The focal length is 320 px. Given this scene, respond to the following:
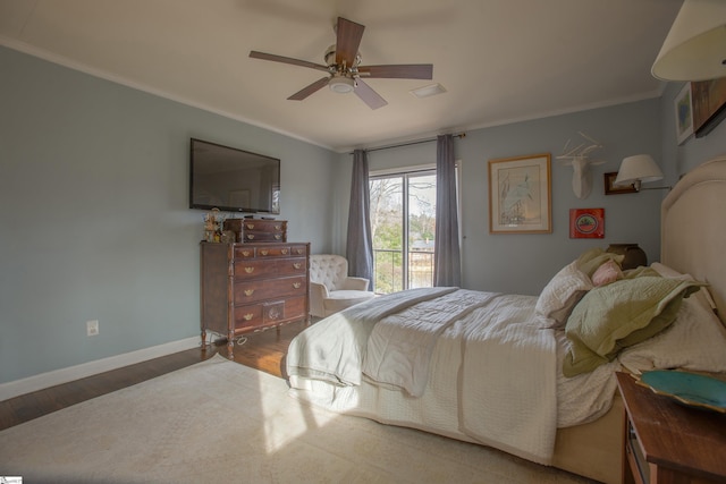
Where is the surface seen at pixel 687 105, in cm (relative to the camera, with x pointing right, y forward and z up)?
(226, 221, 95)

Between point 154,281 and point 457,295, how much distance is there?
2.88 metres

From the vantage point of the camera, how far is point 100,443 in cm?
175

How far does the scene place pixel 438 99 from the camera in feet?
10.6

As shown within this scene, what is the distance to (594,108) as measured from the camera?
3320 millimetres

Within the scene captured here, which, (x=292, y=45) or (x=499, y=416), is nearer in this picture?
(x=499, y=416)

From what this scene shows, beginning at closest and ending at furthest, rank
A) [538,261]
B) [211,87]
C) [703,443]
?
[703,443] → [211,87] → [538,261]

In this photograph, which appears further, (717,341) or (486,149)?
(486,149)

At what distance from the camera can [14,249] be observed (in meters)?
2.32

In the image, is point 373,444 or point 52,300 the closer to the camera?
point 373,444

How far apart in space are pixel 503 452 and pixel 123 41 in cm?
363

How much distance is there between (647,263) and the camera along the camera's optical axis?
9.59 feet

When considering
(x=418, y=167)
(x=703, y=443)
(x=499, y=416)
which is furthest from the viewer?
(x=418, y=167)

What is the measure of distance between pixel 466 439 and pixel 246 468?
44.9 inches

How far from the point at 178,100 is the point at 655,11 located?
3885 millimetres

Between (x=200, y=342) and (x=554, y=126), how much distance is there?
14.9ft

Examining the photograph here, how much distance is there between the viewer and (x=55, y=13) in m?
2.00

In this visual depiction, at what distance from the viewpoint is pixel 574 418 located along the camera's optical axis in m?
1.44

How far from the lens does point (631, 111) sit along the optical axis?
316cm

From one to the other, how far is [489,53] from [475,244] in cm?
219

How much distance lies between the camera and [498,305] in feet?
8.10

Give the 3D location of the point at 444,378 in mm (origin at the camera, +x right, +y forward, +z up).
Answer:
(438, 1710, -734)

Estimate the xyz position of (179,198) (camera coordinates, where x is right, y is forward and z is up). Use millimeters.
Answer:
(-1876, 3246, 441)
